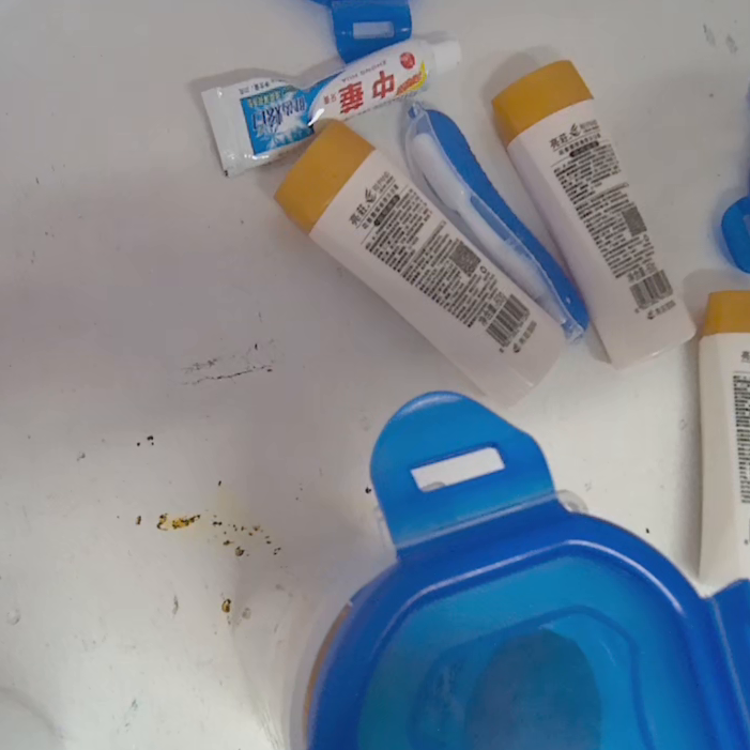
Query: Edge to edge, how wide is the white bottle seen at (x=562, y=151)? A rough figure will do.
Result: Best guess: 3 centimetres.
Query: Find the distance between the white bottle seen at (x=562, y=151) and the camera. A rough figure will do.
Result: I'd say 29 centimetres.
